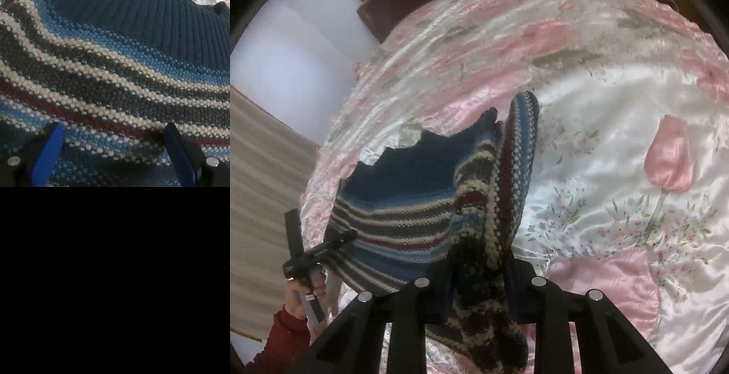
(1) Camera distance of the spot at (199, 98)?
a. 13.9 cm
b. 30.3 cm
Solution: a.
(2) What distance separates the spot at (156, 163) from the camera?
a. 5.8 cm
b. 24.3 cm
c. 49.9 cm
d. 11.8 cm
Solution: d.
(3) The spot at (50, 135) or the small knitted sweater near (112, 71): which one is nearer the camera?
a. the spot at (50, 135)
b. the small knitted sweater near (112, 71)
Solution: a.
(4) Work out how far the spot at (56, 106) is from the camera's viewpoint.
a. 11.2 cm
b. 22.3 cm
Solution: a.
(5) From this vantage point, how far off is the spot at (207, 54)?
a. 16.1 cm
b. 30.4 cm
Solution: a.
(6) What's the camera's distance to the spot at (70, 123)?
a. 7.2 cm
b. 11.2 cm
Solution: b.
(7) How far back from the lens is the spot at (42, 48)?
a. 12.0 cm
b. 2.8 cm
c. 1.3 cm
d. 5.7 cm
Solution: a.
